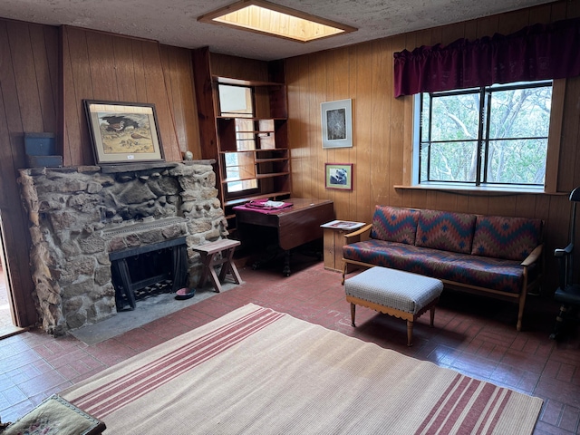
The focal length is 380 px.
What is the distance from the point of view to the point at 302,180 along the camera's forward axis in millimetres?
5168

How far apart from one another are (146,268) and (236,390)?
207 cm

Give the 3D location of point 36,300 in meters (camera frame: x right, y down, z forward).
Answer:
(-2.19, 0.72, 3.31)

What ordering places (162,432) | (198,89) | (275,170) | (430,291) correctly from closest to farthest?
(162,432), (430,291), (198,89), (275,170)

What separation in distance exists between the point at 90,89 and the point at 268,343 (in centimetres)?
270

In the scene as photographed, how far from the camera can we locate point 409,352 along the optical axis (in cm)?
272

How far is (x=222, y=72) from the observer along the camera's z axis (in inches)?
180

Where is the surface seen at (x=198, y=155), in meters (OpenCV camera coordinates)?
(-1.06, -0.72, 4.45)

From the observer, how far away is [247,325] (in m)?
3.20

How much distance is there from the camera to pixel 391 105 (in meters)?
4.17

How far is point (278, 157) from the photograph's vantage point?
17.3 feet

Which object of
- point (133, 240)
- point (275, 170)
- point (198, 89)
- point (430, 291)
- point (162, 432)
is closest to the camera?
point (162, 432)

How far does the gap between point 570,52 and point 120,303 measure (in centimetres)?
443

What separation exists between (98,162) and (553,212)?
4043 millimetres

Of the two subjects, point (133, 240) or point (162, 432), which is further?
point (133, 240)

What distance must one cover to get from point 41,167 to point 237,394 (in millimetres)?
2336

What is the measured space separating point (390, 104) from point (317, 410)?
10.6ft

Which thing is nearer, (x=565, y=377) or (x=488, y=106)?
(x=565, y=377)

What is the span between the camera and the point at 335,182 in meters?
4.82

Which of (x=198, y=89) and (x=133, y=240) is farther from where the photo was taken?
(x=198, y=89)

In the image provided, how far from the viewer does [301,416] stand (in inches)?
83.2

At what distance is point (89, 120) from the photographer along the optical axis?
3381mm

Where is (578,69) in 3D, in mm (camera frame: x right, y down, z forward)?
(2285, -1173, 3033)
